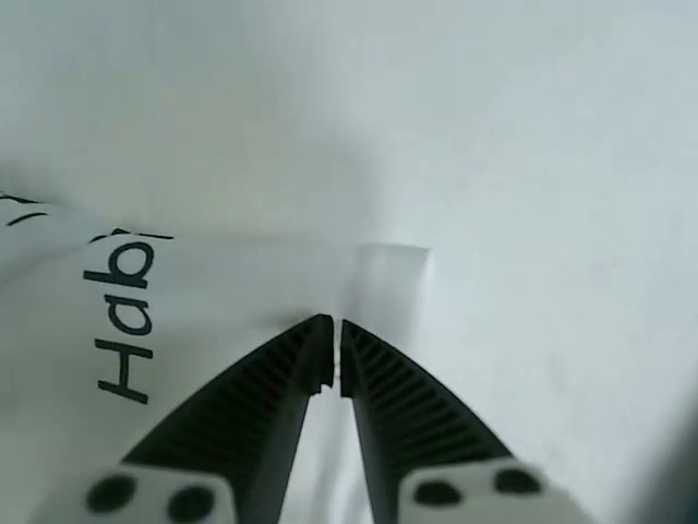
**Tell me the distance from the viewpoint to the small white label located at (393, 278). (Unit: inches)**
Somewhere near 6.4 in.

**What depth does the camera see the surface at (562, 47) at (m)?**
I'd say 0.152 m.

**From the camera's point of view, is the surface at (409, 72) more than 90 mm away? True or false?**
True

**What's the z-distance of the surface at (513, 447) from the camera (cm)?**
17.5 cm.

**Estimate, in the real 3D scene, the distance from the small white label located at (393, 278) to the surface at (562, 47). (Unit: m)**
approx 0.089 m

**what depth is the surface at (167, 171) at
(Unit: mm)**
Maybe 157 mm.

